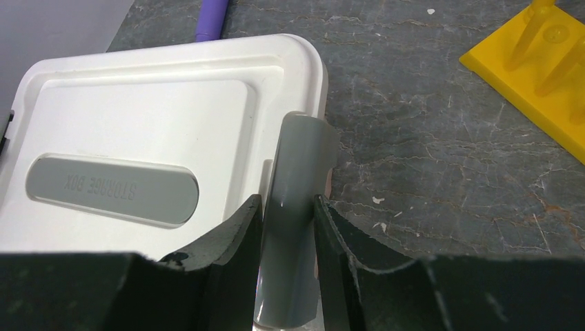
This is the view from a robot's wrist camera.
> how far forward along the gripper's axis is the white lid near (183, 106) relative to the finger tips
0.068 m
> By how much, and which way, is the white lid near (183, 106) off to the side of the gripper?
0.067 m to the left
